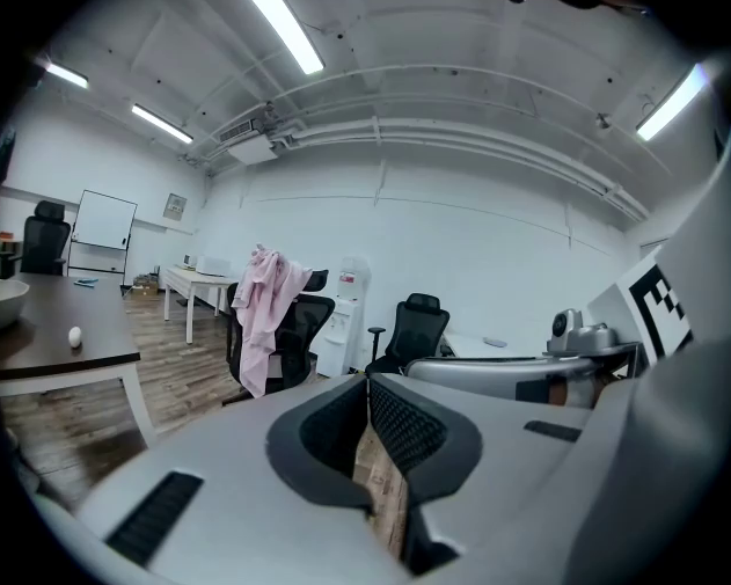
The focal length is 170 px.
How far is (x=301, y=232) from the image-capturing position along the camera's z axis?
2184 mm

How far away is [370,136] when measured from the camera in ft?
5.079

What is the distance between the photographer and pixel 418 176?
5.905 feet

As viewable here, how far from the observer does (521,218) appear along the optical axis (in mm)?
1473

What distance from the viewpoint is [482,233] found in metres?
1.598

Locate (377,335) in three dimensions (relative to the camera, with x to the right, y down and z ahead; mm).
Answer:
(95, 354, 1411)

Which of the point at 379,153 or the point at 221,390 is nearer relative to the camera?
the point at 221,390

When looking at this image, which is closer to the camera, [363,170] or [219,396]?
[219,396]

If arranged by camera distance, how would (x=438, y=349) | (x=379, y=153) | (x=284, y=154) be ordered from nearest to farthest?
(x=438, y=349), (x=379, y=153), (x=284, y=154)

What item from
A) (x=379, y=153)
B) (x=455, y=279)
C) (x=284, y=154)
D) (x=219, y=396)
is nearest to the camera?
(x=219, y=396)

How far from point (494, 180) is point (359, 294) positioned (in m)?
2.103

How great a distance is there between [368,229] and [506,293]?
1.656 m

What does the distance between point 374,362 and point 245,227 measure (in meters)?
2.920

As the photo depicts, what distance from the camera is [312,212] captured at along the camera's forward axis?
2.155 meters

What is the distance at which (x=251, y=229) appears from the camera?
2.460 m

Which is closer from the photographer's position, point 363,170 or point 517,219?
point 517,219

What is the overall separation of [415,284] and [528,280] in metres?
1.259

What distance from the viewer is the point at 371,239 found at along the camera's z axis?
6.308ft

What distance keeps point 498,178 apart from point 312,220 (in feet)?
7.875

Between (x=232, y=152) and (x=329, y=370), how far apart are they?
3680mm

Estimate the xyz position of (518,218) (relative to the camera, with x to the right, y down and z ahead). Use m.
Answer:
(1.710, -0.828, 1.484)

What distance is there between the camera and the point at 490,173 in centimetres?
157.1

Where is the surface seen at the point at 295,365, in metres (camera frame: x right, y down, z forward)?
(-0.409, 0.431, 0.948)
